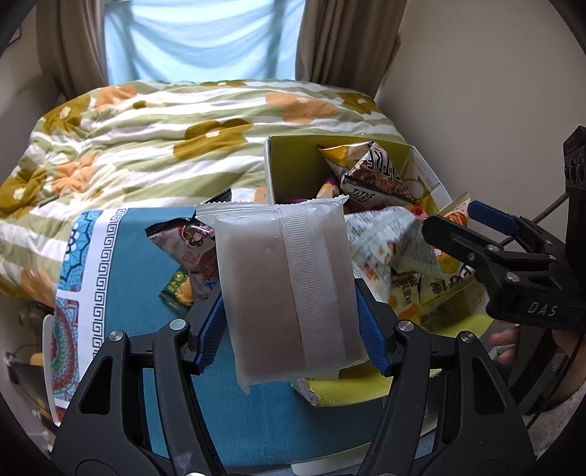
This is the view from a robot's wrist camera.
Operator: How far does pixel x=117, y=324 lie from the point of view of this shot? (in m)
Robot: 0.232 m.
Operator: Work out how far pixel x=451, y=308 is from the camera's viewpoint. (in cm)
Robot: 24.8 cm.
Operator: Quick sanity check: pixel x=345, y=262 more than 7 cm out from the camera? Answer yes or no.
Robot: Yes.
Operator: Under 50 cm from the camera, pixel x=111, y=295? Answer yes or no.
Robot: Yes.
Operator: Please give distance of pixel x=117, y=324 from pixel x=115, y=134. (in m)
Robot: 0.844 m.
